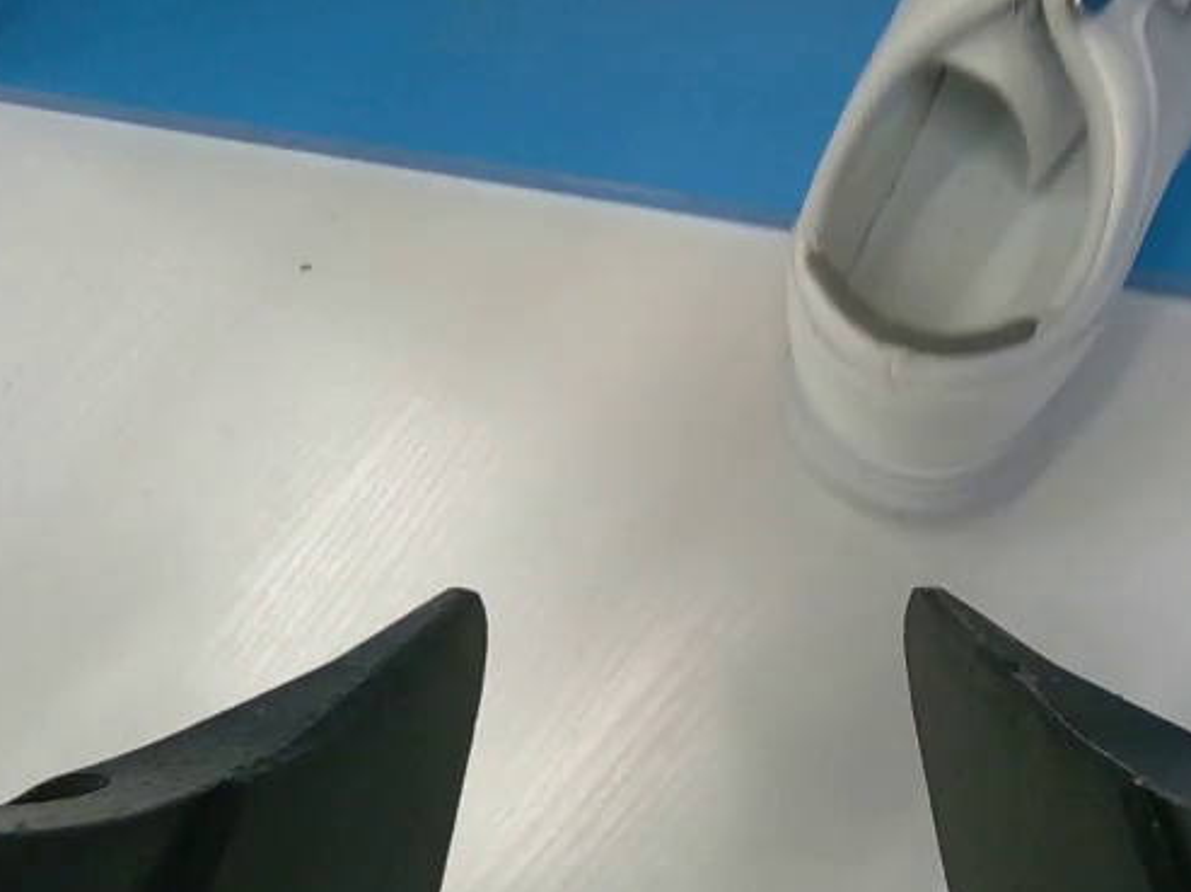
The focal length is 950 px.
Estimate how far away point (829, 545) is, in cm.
26.9
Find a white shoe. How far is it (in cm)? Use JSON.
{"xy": [1069, 37], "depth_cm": 20.1}
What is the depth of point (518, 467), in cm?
28.8
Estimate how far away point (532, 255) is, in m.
0.303
